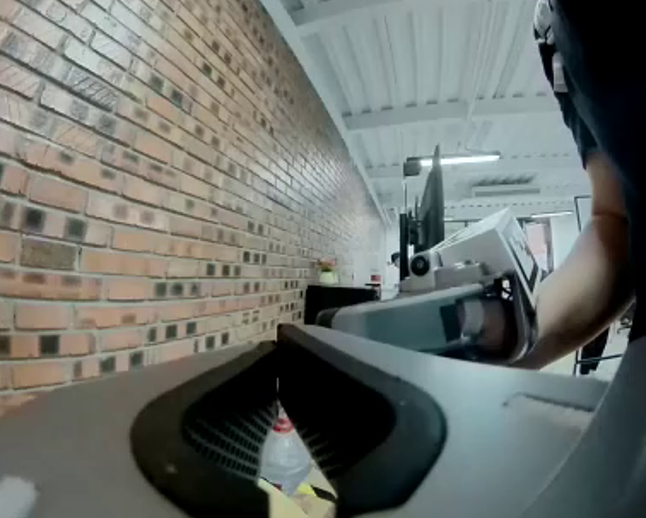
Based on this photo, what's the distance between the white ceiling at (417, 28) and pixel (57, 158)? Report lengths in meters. 2.661 m
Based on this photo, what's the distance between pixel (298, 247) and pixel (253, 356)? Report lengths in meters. 1.482 m
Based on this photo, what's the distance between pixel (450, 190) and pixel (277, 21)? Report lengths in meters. 4.517 m
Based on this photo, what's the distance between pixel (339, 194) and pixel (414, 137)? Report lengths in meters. 2.008 m
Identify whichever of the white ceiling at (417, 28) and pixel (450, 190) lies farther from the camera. pixel (450, 190)
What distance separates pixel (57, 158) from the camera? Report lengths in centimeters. 31.8 cm
